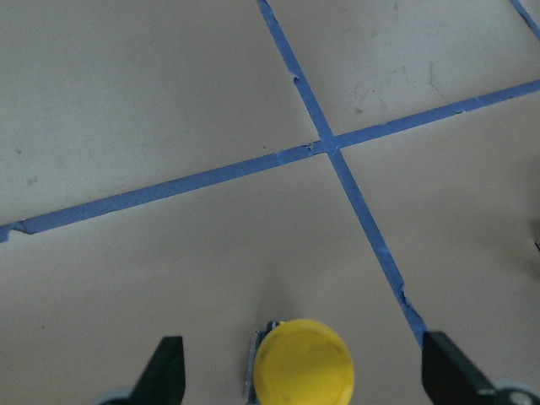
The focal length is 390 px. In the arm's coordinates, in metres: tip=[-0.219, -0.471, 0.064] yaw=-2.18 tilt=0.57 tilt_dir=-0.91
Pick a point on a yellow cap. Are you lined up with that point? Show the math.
Yellow cap: pixel (305, 367)
Spot straight below the gripper: (292, 347)
Gap right in the image ≈ 0.005 m
Gap up in the image ≈ -0.007 m
Image right, in the arm's axes = (cos(yaw), sin(yaw)) = (cos(-2.18), sin(-2.18)) = (-0.572, -0.820)
Image up, in the arm's axes = (-sin(yaw), cos(yaw)) = (0.820, -0.572)
Move = gap right × image right + gap up × image up = 0.005 × (-0.572, -0.820) + (-0.007) × (0.820, -0.572) = (-0.009, 0.000) m
Target = tip + move = (-0.219, -0.471) + (-0.009, 0.000) = (-0.228, -0.471) m
Distance to move = √((-0.009)² + 0.000²) = 0.009 m
Lined up (within 0.02 m)? 0.009 < 0.02, so yes
